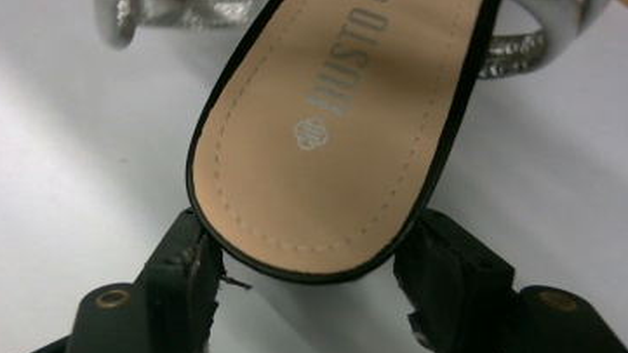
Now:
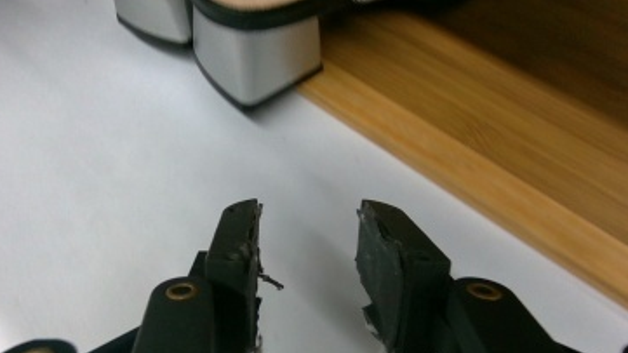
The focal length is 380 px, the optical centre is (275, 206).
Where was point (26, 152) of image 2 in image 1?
out of view
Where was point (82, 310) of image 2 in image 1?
[95, 65]
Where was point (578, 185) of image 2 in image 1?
out of view
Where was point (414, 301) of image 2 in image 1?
on the gripper
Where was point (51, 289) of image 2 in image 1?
[61, 43]
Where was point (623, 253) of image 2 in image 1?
out of view
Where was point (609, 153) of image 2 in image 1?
out of view
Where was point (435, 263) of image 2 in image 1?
on the gripper
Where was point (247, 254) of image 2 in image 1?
on the gripper
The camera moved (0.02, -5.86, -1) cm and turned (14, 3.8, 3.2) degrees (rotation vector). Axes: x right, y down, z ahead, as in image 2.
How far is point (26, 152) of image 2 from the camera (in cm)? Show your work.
In image 1: out of view, so can't triangulate
Estimated depth ≈ 19.2 cm
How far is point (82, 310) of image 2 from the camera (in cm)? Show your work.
In image 1: (95, 65)
Lens distortion: small
With the camera's turn undone = (95, 65) rotated by (-14, -3.8, -3.2) degrees = (69, 171)
Shift in y = 171 - 310 = -139 px
Pixels from centre = 171 - 206 = -35 px
Depth = (focal length · move down - pixels from centre · move ahead) / shift = (380 · (-5.86) - (-35) · (-1)) / (-139) = (-2226.8 - 35) / (-139) = -2261.8 / (-139) = 16.3 cm
